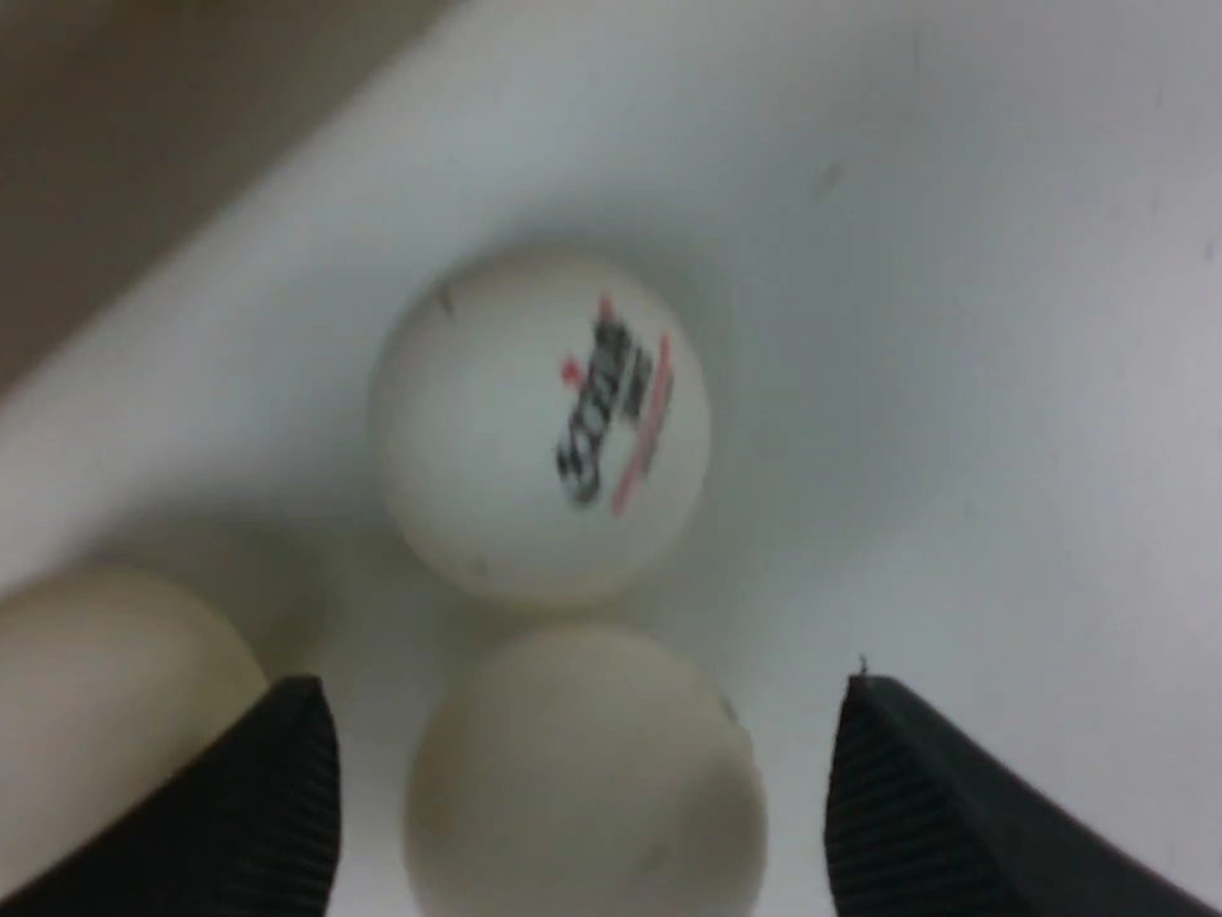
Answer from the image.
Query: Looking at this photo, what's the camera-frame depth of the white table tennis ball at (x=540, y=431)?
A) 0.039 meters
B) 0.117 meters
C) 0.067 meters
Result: B
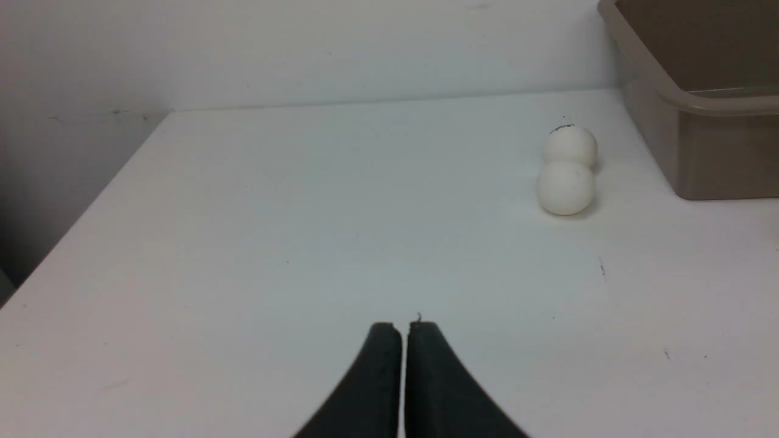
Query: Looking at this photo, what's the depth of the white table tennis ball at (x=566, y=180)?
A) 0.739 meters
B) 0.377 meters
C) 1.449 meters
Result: B
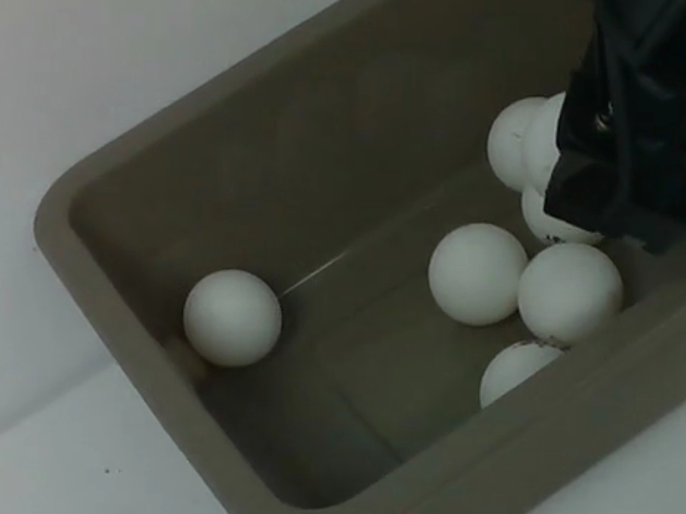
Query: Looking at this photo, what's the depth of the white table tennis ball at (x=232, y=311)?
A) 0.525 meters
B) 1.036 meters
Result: A
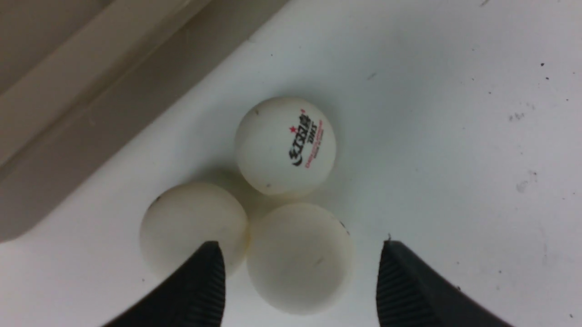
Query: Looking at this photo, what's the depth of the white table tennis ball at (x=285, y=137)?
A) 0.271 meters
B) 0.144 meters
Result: B
